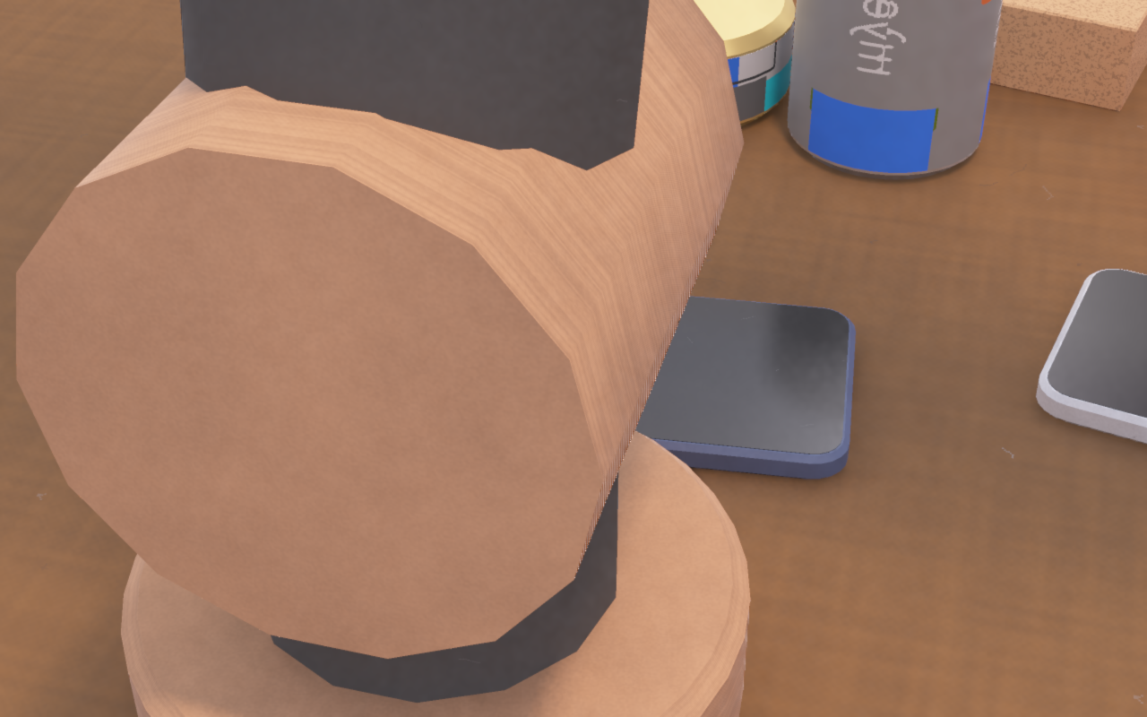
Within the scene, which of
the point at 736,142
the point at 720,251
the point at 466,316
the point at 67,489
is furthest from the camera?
the point at 720,251

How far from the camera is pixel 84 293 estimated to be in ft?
0.91

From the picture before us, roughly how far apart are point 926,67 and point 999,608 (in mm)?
202

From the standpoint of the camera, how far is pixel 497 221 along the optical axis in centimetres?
25.7

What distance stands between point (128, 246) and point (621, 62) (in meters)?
0.08

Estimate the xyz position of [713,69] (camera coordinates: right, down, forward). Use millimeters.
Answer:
(27, -56, 336)

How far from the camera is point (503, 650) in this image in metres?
0.34

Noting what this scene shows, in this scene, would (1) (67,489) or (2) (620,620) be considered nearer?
(2) (620,620)

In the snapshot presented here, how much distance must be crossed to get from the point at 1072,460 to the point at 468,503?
0.751ft

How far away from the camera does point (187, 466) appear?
11.57 inches

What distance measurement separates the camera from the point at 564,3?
0.26 m

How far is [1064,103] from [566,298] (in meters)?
0.40

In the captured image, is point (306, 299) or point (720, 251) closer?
point (306, 299)

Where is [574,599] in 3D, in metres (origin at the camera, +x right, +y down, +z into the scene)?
(0.000, 0.048, 0.342)

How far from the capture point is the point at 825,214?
554 mm

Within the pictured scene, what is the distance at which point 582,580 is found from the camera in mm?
343

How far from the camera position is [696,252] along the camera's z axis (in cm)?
32.1

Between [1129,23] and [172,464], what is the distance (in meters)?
0.42

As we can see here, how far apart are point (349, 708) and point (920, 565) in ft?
0.51

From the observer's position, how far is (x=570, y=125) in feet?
0.90

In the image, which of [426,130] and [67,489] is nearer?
[426,130]

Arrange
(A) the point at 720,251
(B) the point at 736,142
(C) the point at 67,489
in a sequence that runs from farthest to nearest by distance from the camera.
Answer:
(A) the point at 720,251
(C) the point at 67,489
(B) the point at 736,142

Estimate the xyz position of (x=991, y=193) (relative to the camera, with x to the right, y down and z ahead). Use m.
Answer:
(0.137, -0.054, 0.564)
